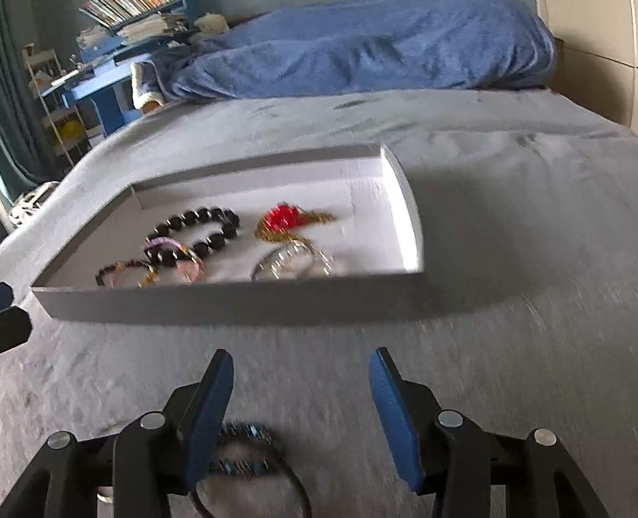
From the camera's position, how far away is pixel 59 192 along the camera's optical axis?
1.689ft

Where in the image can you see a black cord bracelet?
(252, 508)

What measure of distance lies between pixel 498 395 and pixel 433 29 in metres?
1.043

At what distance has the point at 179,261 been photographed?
0.239 m

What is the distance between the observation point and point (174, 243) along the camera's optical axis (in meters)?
0.245

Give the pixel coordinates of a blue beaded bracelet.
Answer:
[246,435]

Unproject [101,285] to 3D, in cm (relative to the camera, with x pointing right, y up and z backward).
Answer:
(-18.5, -2.1, -23.7)

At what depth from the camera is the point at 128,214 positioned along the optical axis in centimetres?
33.2

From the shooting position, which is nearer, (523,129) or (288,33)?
(523,129)

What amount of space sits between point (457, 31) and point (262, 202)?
0.875 metres

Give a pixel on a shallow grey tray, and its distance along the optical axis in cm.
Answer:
[227, 306], 17.6 cm

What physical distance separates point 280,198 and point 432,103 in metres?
0.487

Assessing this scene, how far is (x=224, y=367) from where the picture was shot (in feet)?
0.352

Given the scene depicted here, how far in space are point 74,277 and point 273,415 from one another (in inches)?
9.22

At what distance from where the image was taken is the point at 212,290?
168 mm

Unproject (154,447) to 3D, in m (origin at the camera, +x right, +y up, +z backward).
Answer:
(-0.040, -0.046, -0.064)

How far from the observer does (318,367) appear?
15.9cm

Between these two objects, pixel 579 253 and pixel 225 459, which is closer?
pixel 225 459

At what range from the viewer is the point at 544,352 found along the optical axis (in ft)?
0.460

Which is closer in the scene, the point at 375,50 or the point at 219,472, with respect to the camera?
the point at 219,472
